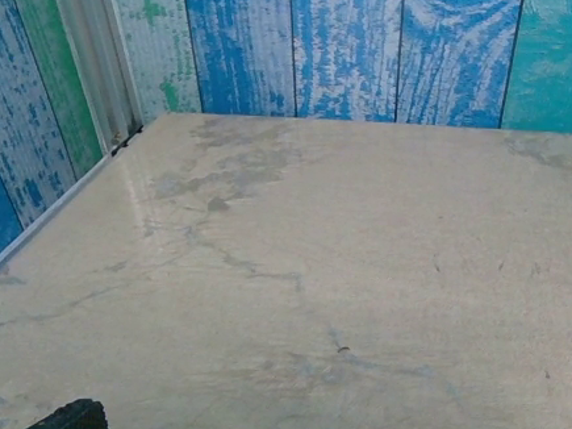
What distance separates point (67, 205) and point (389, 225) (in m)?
0.23

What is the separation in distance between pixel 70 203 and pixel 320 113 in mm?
236

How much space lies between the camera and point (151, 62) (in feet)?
1.67

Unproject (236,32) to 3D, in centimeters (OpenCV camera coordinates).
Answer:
(-4.4, -16.2, 47.6)

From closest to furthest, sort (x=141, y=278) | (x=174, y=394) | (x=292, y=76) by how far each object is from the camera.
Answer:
(x=174, y=394), (x=141, y=278), (x=292, y=76)

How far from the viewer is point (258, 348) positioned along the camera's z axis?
0.26 metres

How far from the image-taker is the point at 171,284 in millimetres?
301

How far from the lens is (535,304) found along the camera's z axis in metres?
0.26

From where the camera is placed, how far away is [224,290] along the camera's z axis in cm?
29.3

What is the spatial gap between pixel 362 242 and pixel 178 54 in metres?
0.29

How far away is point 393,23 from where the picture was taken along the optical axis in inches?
17.27

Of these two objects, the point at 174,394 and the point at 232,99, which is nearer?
the point at 174,394

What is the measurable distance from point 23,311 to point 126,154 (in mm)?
181

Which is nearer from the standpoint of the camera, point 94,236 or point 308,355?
point 308,355

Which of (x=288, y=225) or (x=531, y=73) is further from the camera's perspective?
(x=531, y=73)

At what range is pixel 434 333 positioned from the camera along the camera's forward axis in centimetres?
25.3

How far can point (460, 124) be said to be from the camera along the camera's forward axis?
467 mm

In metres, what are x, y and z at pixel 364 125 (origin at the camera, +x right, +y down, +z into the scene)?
(0.071, -0.079, 0.462)

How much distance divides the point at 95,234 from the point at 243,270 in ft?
0.36

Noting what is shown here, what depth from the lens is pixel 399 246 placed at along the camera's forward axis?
315 millimetres

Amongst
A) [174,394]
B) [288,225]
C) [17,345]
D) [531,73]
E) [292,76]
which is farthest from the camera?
[292,76]

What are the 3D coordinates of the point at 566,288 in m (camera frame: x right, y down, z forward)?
(0.157, 0.041, 0.271)

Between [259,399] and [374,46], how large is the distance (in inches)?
13.07
